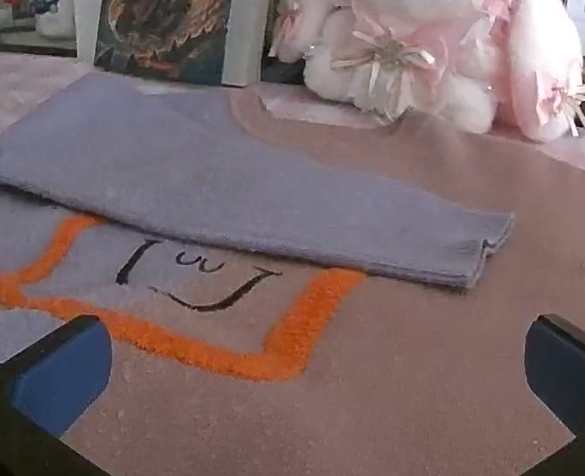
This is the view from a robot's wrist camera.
- pixel 370,7 depth: 45.5 cm
- pixel 368,81 observed depth: 46.6 cm
- closest between pixel 248,312 and pixel 228,152: Pixel 248,312
- shallower of pixel 459,340 and pixel 139,185: Pixel 459,340
